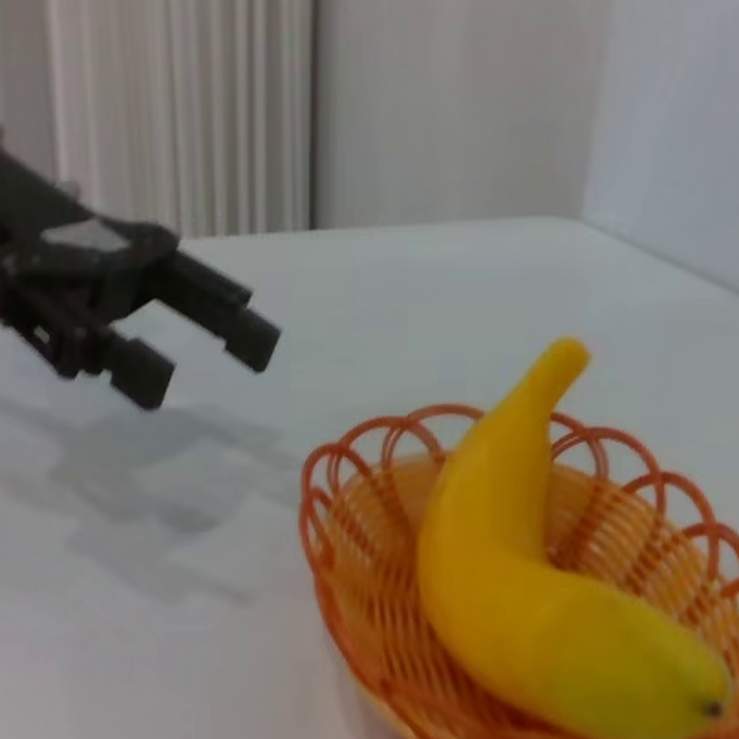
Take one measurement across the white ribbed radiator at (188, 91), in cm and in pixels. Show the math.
Physical span ≈ 41.5 cm
Opposite edges: (55, 91), (310, 91)
Span in pixels = 310 - 55 = 255 px
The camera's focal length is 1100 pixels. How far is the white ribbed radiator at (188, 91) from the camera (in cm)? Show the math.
Distance = focal length · physical span / span in pixels = 1100 · 41.5 / 255 = 179.0 cm
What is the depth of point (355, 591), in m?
0.34
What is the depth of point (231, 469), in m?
0.45
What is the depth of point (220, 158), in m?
1.87
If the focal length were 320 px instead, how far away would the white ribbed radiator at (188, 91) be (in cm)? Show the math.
Distance = focal length · physical span / span in pixels = 320 · 41.5 / 255 = 52.1 cm
